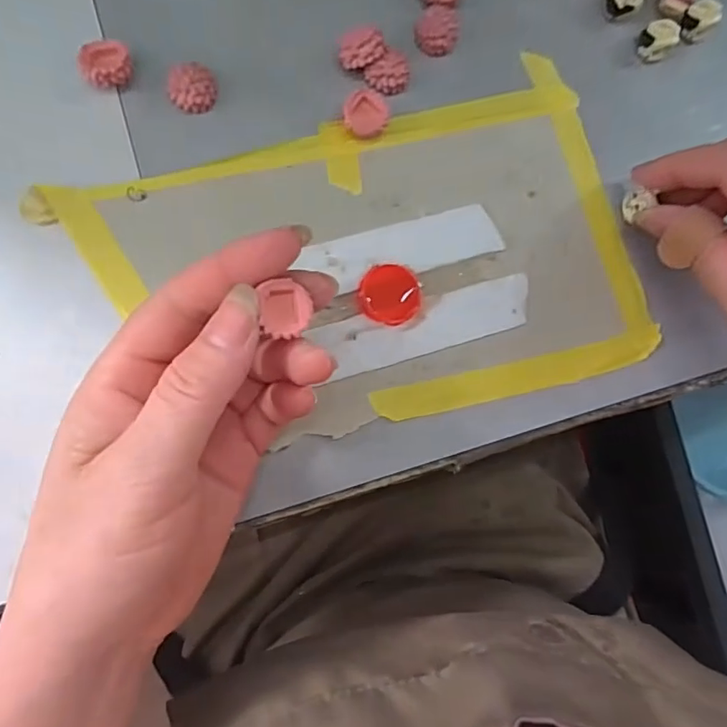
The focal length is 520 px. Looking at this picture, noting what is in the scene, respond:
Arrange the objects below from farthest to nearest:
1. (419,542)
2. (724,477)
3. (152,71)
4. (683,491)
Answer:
(724,477) > (683,491) > (419,542) > (152,71)

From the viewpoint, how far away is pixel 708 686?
0.202 m

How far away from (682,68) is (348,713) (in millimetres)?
337

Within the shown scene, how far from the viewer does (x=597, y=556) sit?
1.227 ft

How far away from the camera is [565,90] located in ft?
0.873

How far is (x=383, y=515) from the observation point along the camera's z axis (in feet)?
1.121

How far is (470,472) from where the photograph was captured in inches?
13.62

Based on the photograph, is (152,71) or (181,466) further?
(152,71)

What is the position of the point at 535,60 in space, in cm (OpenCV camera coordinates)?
(8.2, -14.7, 26.5)

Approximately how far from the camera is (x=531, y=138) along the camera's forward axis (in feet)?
0.850

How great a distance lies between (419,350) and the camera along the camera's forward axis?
0.763 feet

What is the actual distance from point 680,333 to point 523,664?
0.564ft

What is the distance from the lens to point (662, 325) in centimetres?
26.5

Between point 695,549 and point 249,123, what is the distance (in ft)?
1.646

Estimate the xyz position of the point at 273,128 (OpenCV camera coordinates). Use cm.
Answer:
(-4.1, -10.5, 23.3)

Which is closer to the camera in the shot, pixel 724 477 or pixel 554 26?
pixel 554 26

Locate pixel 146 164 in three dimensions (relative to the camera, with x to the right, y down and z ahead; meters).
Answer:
(-0.093, -0.084, 0.216)

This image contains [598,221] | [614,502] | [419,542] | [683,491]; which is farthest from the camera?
[614,502]

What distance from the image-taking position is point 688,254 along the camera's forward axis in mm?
240

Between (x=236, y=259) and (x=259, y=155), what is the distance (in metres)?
0.090

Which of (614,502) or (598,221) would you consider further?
(614,502)

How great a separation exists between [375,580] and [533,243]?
0.218 meters

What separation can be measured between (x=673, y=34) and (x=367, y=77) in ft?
0.498
